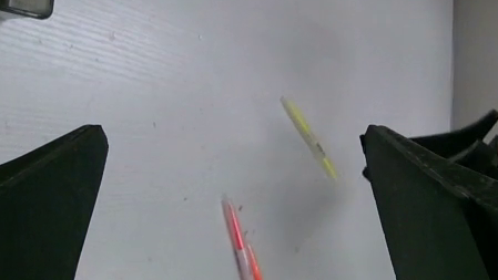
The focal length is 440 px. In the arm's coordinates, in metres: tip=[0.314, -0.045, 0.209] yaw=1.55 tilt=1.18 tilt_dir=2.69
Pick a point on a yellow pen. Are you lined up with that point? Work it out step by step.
Yellow pen: at (310, 140)
Where the gripper would land if lowered straight down: (29, 134)
Offset right in the image ≈ 0.312 m
Offset up in the image ≈ -0.007 m
Image right, in the arm's axes = (cos(yaw), sin(yaw)) = (cos(1.55), sin(1.55)) = (0.021, 1.000)
Image up, in the arm's axes = (-sin(yaw), cos(yaw)) = (-1.000, 0.021)
Move = offset right × image right + offset up × image up = 0.312 × (0.021, 1.000) + (-0.007) × (-1.000, 0.021) = (0.014, 0.312) m
Goal = tip + move = (0.314, -0.045) + (0.014, 0.312) = (0.328, 0.267) m
Length of the move = √(0.014² + 0.312²) = 0.312 m
Lined up (within 0.02 m)? 0.312 ≥ 0.02, so no
